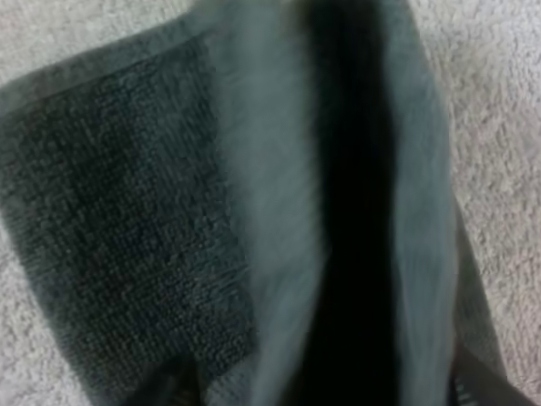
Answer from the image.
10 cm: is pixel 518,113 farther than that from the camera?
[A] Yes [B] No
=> [A] Yes
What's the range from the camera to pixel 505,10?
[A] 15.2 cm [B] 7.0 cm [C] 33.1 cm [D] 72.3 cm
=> [A] 15.2 cm
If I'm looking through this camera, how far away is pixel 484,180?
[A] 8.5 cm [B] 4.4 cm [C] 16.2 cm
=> [C] 16.2 cm
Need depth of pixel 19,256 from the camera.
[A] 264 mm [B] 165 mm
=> [B] 165 mm
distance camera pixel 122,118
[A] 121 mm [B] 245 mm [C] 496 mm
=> [A] 121 mm
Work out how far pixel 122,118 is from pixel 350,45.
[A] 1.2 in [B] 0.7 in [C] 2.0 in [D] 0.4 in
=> [C] 2.0 in
